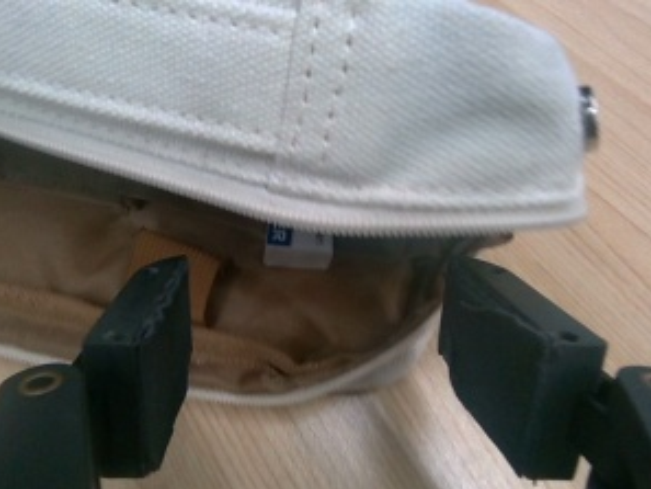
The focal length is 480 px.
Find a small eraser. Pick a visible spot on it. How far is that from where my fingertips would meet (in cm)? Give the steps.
Where the fingertips would meet: pixel (313, 290), depth ≈ 11.2 cm
Small eraser: pixel (297, 248), depth ≈ 13.0 cm
Forward = object depth - fingertip depth = 13.0 - 11.2 = 1.8 cm
Right of the fingertips ≈ -0.3 cm
Down from the fingertips ≈ -1.0 cm
Distance = sqrt(forward^2 + right^2 + down^2) = sqrt(1.8^2 + (-0.3)^2 + (-1.0)^2) = 2.1 cm
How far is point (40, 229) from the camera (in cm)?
14.5
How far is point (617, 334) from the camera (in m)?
0.133
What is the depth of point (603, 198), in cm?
15.2
